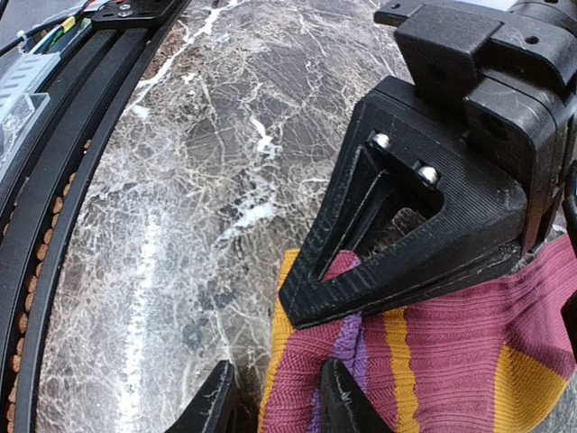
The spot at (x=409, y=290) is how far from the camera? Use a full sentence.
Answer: The spot at (x=409, y=290) lies at roughly 8.7 centimeters from the camera.
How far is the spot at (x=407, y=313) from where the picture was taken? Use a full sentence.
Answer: The range from the camera to the spot at (x=407, y=313) is 11.5 centimeters.
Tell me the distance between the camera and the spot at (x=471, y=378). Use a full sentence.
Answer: The range from the camera to the spot at (x=471, y=378) is 10.1 centimeters.
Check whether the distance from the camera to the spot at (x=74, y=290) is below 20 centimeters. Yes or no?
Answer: Yes.
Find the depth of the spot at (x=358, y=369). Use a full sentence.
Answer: The range from the camera to the spot at (x=358, y=369) is 9.8 centimeters.
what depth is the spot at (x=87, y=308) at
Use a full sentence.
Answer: The spot at (x=87, y=308) sits 10.2 centimeters from the camera.
